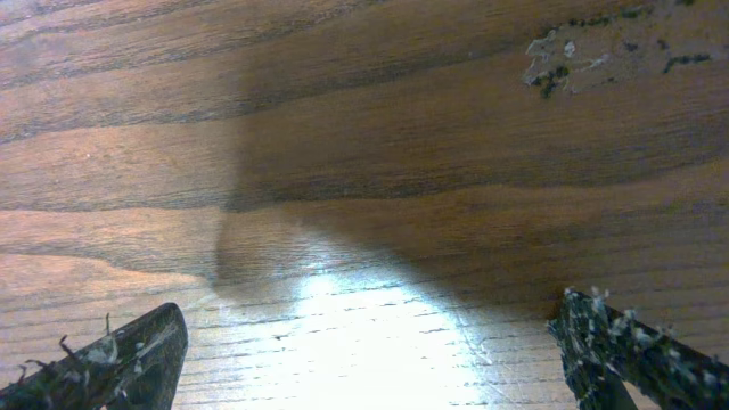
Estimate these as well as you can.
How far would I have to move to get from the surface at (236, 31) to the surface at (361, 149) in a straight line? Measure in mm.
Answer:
~45 millimeters.
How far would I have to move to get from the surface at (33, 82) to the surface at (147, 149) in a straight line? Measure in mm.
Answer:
~41 millimeters.
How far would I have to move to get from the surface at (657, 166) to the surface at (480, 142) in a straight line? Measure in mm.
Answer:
~42 millimeters.
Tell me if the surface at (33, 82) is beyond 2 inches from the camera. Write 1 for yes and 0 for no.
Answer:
1
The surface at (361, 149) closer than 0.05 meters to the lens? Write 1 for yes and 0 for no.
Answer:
0
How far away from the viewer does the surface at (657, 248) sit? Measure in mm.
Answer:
~91 millimeters.
